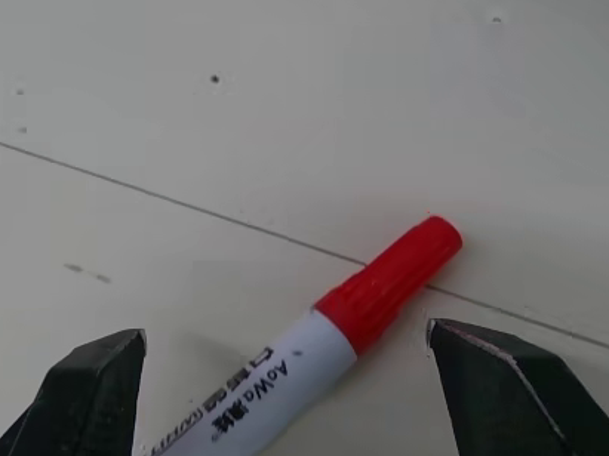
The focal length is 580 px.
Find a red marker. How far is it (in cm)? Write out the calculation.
Position in the image: (242, 418)
Edges: (252, 361), (299, 412)
Span in pixels = √((299 − 252)² + (412 − 361)²) = 69 px
True span ≈ 1.4 cm
Distance from the camera = focal length × true span / span in pixels = 580 × 1.4 / 69 = 11.8 cm
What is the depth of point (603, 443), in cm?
6.3
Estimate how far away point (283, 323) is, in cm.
13.3
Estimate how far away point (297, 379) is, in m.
0.114
